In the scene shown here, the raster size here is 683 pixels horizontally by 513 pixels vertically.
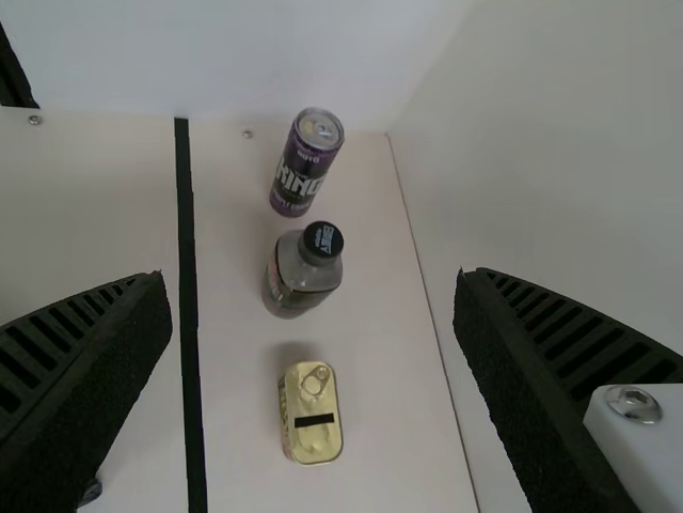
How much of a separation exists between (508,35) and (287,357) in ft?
1.399

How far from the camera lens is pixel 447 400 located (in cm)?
53.3

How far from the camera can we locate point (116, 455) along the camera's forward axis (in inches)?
15.77

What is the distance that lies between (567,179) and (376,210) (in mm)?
282

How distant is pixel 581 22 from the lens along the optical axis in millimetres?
359

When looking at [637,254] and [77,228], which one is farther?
[77,228]

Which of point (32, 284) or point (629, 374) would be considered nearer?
point (629, 374)

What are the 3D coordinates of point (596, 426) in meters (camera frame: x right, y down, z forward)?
(0.037, 0.025, 0.061)

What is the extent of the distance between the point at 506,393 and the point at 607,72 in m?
0.361

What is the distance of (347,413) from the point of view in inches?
19.15

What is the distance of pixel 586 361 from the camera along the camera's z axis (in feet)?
0.252

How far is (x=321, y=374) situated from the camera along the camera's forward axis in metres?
0.449

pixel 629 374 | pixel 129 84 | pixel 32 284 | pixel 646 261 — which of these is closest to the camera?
pixel 629 374

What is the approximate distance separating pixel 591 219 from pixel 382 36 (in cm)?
32.5

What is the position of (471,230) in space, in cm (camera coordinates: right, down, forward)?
(15.4, -3.1, 50.1)

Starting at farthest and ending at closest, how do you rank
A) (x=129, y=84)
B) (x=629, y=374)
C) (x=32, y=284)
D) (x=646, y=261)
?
(x=129, y=84) > (x=32, y=284) > (x=646, y=261) > (x=629, y=374)

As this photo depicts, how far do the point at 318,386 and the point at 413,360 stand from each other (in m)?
0.151

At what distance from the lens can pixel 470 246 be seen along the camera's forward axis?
50.3cm

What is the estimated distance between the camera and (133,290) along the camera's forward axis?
0.335 ft

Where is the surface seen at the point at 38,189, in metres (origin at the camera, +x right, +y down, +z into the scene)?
(-0.347, -0.076, 0.475)

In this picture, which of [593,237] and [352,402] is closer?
[593,237]

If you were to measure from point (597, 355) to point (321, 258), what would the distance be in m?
0.302

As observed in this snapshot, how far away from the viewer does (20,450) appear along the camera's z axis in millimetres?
61
